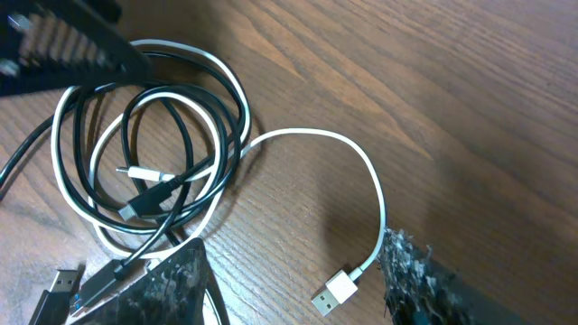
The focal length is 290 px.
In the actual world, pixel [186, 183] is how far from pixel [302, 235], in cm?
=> 8 centimetres
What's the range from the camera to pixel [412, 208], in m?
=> 0.18 metres
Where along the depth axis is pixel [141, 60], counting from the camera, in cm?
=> 16 centimetres
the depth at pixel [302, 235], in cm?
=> 18 centimetres
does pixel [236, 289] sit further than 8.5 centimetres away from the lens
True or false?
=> True
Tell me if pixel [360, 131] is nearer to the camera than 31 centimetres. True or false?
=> True
